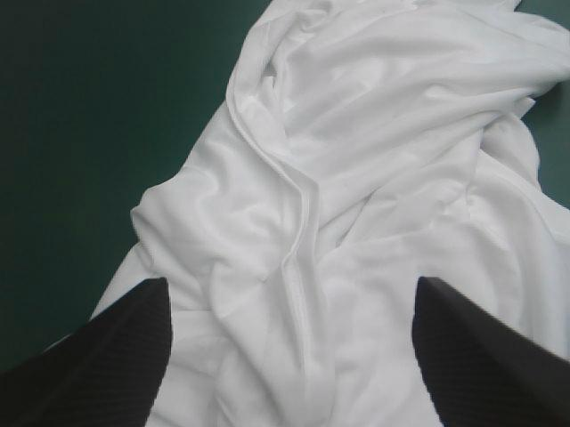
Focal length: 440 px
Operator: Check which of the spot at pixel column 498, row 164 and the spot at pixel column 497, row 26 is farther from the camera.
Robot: spot at pixel column 497, row 26
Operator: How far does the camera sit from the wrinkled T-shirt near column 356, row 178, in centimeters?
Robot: 33.0
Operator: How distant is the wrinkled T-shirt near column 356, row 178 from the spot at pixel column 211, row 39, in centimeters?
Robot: 20.6
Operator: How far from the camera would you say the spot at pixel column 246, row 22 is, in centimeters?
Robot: 42.9
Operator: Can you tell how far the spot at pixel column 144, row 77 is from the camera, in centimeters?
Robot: 40.8
